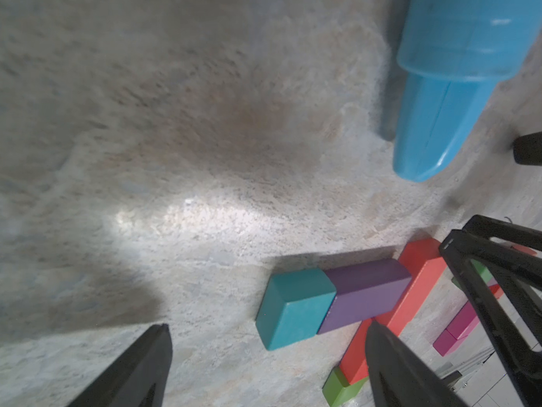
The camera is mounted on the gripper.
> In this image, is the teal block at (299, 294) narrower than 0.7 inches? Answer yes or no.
No.
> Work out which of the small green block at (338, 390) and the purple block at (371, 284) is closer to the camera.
purple block
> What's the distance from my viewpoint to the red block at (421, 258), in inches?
6.0
